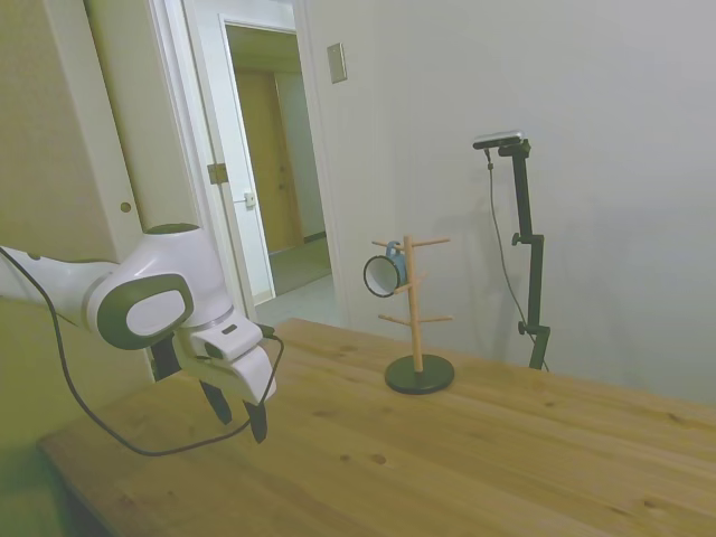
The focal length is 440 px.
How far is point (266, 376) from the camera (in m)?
0.606
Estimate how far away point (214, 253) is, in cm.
59.3
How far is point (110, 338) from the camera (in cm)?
50.2
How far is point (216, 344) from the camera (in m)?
0.580
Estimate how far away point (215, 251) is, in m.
0.598
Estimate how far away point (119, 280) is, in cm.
51.3
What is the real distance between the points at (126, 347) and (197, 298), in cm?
10.1
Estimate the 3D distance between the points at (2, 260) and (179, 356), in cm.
28.2
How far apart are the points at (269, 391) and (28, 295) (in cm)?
31.4
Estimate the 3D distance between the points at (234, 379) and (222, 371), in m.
0.027
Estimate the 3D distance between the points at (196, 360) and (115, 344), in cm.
17.5
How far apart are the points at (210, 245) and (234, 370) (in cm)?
17.8
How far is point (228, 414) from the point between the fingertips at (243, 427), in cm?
4.1
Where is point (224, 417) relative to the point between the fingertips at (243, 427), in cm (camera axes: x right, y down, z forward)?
-3.6, -1.1, 1.6
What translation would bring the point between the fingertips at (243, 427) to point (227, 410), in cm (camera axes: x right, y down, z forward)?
-3.1, -2.3, 2.0
